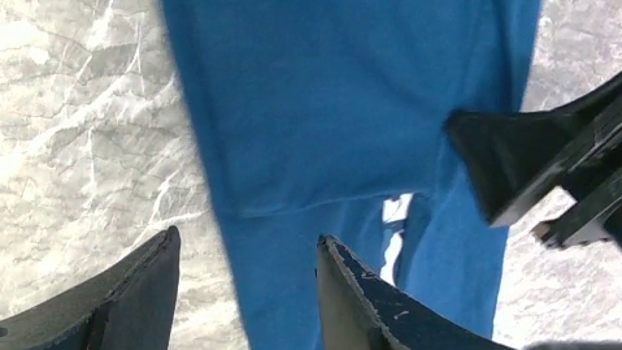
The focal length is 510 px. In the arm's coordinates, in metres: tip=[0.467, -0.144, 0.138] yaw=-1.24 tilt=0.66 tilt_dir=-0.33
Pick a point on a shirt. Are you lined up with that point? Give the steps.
Shirt: at (346, 37)
Going straight down, the gripper lands at: (151, 135)
Gap right in the image ≈ 0.102 m
Gap up in the image ≈ 0.044 m
Image right, in the arm's axes = (cos(yaw), sin(yaw)) = (cos(-1.24), sin(-1.24)) = (0.325, -0.946)
Image up, in the arm's axes = (-sin(yaw), cos(yaw)) = (0.946, 0.325)
Move = gap right * image right + gap up * image up = 0.102 * (0.325, -0.946) + 0.044 * (0.946, 0.325) = (0.075, -0.082) m
Goal = tip + move = (0.467, -0.144) + (0.075, -0.082) = (0.542, -0.226) m
Distance to move = sqrt(0.075^2 + (-0.082)^2) = 0.111 m
Lined up (within 0.02 m)? 0.111 >= 0.02, so no
